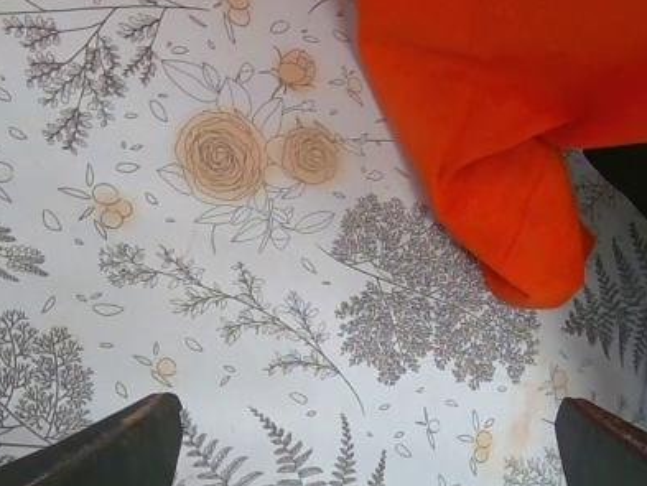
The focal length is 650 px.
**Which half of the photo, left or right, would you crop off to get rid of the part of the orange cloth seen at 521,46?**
right

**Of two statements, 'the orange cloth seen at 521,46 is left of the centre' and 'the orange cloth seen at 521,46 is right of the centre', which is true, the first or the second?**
the second

